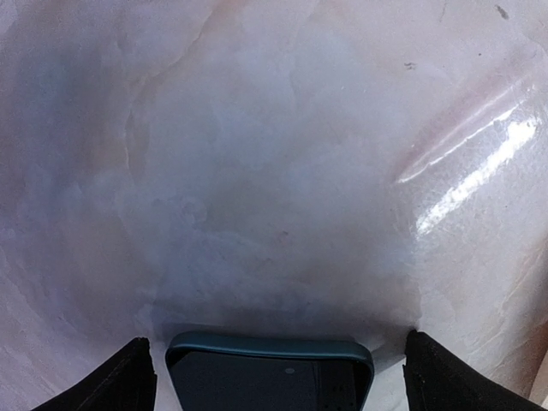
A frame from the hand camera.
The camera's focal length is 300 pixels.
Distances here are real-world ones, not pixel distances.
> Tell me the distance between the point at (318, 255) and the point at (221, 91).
Around 5.2 cm.
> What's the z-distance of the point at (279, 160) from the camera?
Around 7.7 cm.
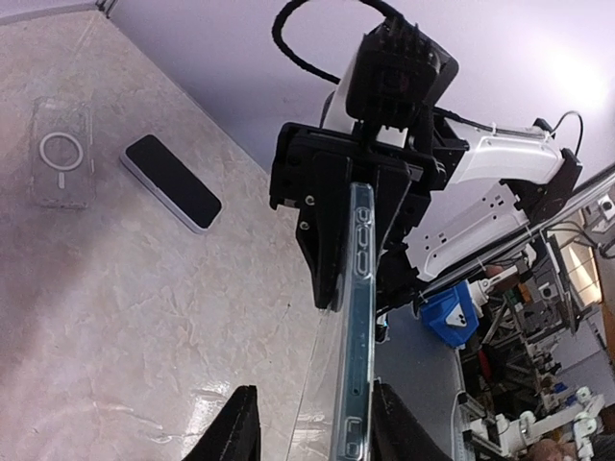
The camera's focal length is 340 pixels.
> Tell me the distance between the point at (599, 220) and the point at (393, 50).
Around 87.2 cm.
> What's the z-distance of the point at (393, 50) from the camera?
Around 12.4 cm.
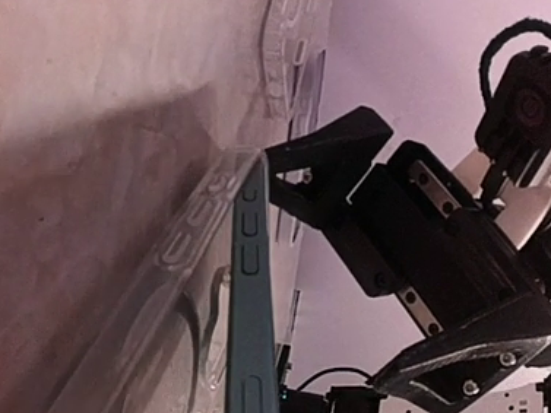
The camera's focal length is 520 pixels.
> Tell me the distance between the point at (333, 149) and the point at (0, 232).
Around 17.8 cm.
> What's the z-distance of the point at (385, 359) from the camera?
Around 82.2 cm.
